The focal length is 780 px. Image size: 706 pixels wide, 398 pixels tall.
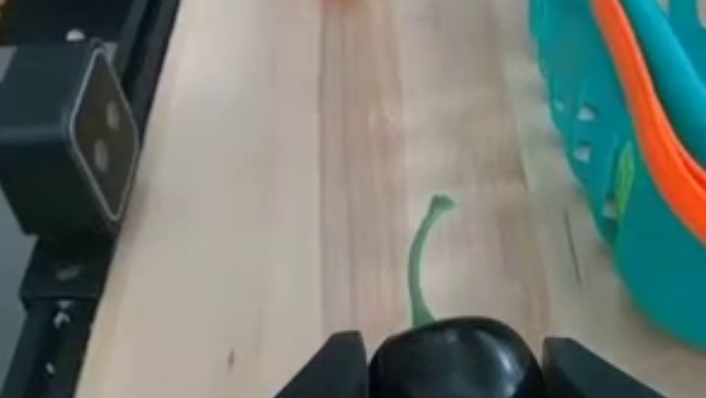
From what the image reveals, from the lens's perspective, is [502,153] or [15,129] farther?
[502,153]

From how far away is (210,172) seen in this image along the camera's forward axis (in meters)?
0.285

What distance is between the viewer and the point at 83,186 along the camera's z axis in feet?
0.765

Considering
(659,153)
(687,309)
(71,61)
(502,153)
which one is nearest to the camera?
(659,153)

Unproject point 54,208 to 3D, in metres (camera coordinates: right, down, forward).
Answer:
(-0.088, 0.003, 0.239)

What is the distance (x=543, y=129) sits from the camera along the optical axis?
0.302m

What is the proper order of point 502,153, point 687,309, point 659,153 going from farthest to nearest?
point 502,153 > point 687,309 > point 659,153

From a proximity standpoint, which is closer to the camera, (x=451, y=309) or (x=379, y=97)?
(x=451, y=309)

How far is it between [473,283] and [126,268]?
111 millimetres

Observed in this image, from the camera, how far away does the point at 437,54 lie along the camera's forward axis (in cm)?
33.4

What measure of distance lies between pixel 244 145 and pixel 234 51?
0.189ft

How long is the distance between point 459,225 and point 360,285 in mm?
42

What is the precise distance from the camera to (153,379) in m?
0.227

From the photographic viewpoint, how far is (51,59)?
0.242m

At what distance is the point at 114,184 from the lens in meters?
0.251

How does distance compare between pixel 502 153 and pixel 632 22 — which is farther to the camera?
pixel 502 153

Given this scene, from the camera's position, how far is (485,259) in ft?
0.845

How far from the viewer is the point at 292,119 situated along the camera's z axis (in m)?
0.305

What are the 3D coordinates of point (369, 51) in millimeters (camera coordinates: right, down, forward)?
(8, -62, 335)

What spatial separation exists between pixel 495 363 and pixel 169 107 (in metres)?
0.236

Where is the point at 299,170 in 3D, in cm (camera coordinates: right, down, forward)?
(-1.9, -1.0, 28.6)

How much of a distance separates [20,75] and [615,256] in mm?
194

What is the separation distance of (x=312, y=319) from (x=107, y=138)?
0.275ft
